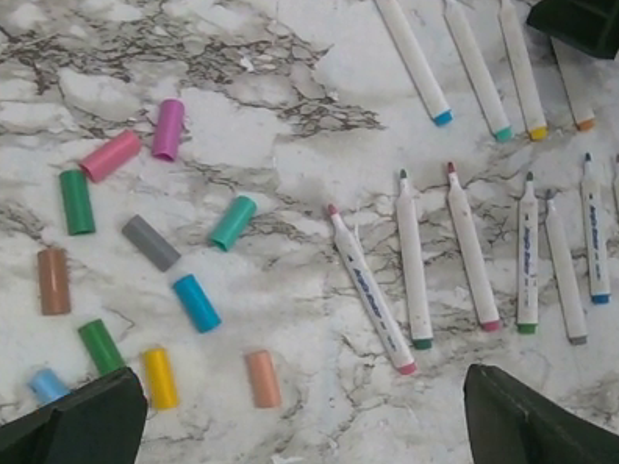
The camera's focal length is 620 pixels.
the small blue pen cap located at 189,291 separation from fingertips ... 182 millimetres
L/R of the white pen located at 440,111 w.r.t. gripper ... right
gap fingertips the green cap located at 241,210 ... 197 millimetres
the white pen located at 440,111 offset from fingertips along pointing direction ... 263 millimetres
